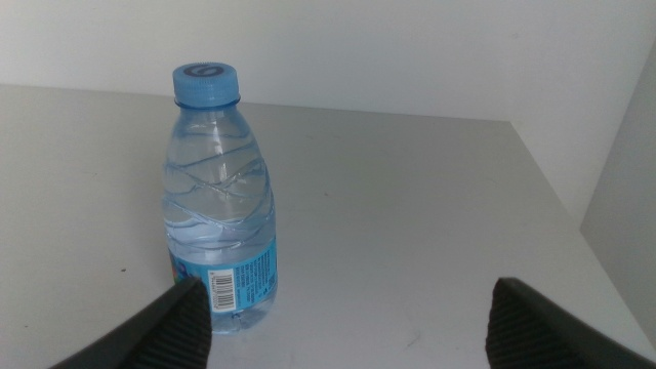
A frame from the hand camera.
Query: Hey, how wide's the bottle?
Result: 6.1 centimetres
Query: Find the depth of the bottle.
Result: 24.3 centimetres
